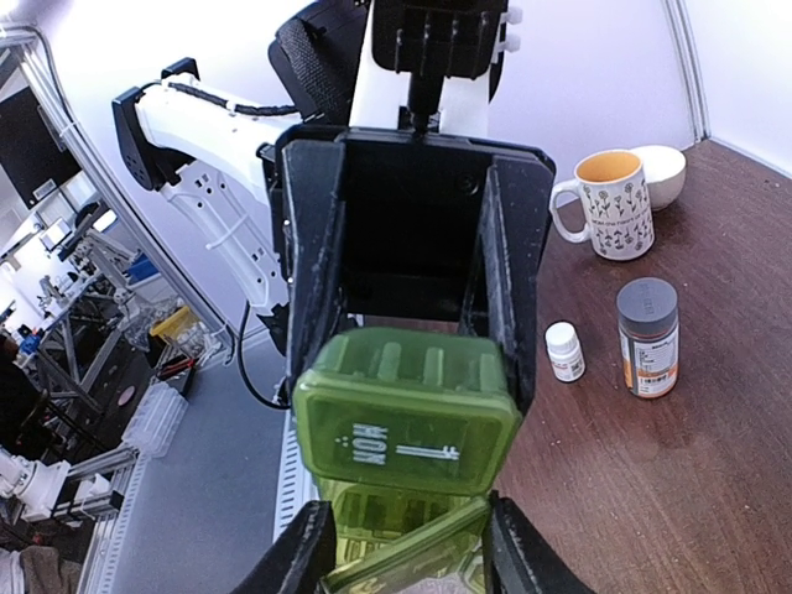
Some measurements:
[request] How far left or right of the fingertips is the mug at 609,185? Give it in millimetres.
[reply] 229mm to the right
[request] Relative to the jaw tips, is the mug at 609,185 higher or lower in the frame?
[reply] higher
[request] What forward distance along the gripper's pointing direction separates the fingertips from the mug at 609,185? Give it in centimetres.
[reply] approx. 37.3cm
